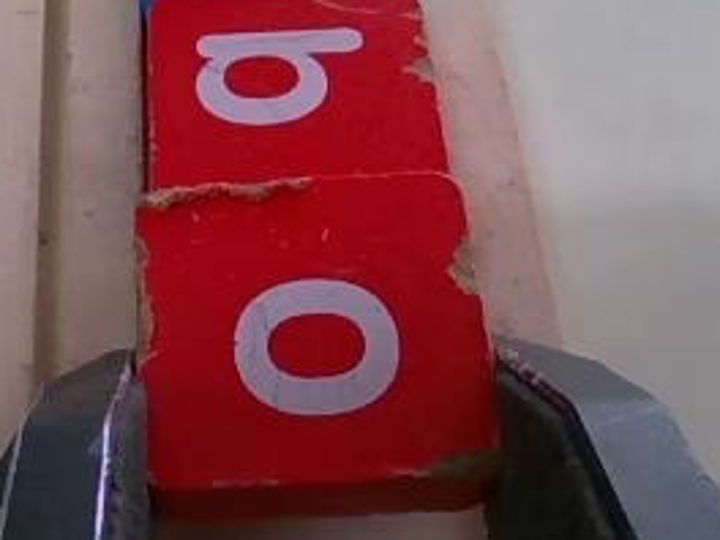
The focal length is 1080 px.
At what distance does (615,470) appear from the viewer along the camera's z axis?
0.245 ft

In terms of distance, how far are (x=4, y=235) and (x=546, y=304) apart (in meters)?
0.060

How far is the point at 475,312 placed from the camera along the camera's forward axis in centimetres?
9.9

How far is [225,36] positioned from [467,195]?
34mm

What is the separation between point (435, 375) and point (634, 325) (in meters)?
0.038

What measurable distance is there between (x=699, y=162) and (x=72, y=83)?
76 millimetres

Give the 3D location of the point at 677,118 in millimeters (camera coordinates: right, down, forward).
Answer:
(39, -19, 141)

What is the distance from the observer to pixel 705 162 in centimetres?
13.8

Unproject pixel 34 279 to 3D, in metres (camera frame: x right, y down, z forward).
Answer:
(-0.034, 0.001, 0.111)

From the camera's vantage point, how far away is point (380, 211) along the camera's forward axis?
0.104 meters

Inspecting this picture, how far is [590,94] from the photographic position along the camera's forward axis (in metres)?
0.141

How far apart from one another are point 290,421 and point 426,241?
2.2 centimetres

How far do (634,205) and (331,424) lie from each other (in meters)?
0.057

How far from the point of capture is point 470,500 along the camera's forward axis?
0.094m

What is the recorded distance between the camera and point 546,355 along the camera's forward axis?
0.097 metres

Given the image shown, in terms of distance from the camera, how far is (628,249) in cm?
13.0

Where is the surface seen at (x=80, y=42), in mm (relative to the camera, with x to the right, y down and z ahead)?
(-34, -28, 128)

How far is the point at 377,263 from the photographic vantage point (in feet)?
0.331
